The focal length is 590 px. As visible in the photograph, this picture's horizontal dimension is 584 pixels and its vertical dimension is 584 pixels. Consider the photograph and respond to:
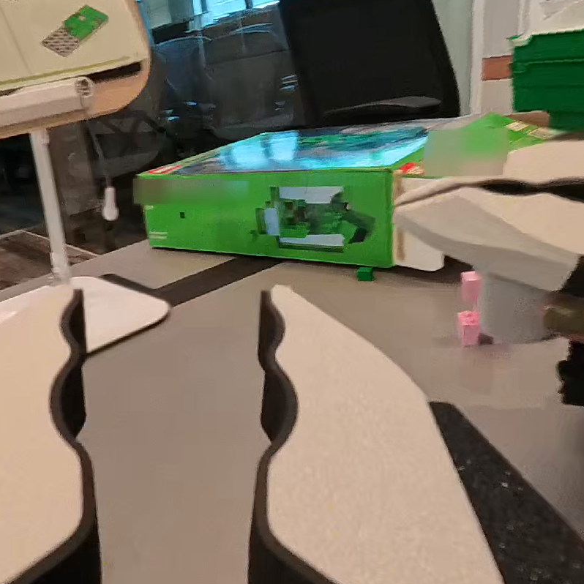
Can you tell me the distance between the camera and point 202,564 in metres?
0.212

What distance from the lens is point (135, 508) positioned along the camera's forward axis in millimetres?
242

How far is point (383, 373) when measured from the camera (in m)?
0.104

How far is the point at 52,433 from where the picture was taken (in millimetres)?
80
